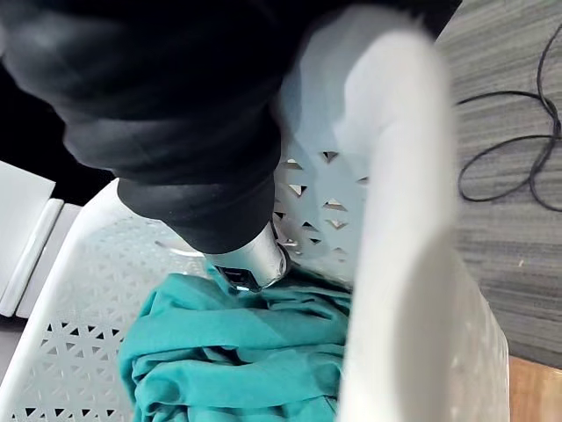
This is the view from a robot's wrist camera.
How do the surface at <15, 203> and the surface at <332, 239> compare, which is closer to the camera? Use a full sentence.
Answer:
Measured from the camera, the closer of the surface at <15, 203> and the surface at <332, 239> is the surface at <332, 239>.
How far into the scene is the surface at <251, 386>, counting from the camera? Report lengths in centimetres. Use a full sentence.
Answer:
The surface at <251, 386> sits 12.2 centimeters from the camera.
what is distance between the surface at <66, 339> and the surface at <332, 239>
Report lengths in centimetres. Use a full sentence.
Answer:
From the surface at <66, 339> to the surface at <332, 239> it is 19.5 centimeters.
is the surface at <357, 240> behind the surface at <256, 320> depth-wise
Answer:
no
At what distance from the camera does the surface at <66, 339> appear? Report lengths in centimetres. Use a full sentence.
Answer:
The surface at <66, 339> lies at roughly 17.7 centimeters from the camera.
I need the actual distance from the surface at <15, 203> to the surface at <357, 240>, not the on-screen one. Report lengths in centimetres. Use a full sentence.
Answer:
From the surface at <15, 203> to the surface at <357, 240> it is 44.8 centimeters.
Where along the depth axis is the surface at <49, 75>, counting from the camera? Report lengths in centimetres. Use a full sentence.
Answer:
The range from the camera to the surface at <49, 75> is 3.7 centimeters.
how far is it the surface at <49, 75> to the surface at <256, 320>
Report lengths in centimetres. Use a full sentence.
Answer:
distance from the surface at <49, 75> to the surface at <256, 320> is roughly 12.0 centimeters
